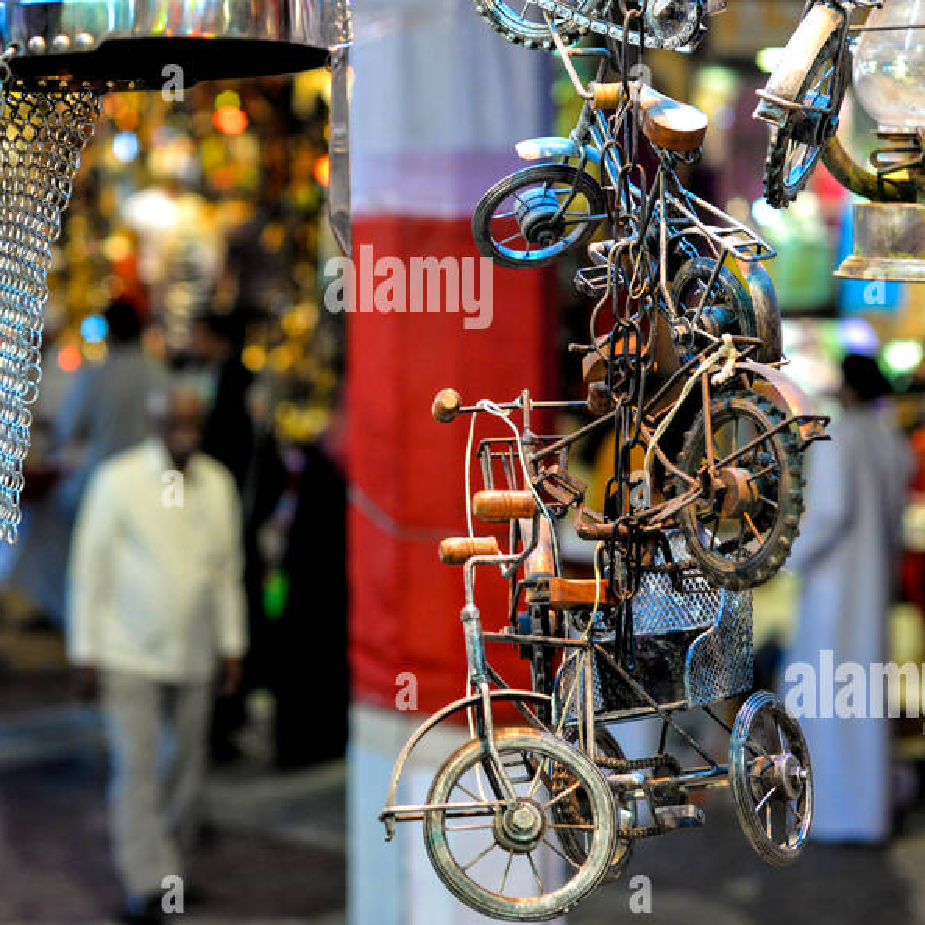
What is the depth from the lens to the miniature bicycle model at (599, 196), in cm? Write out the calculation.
Opposite edges: (474, 209), (781, 324)
True size parallel to the image plane ~ 29.8 cm
Size in the image = sqrt((781 - 474)**2 + (324 - 209)**2) = 328 px
Focal length ~ 2010 px
Distance = focal length * true size / size in the image = 2010 * 29.8 / 328 = 182.6 cm
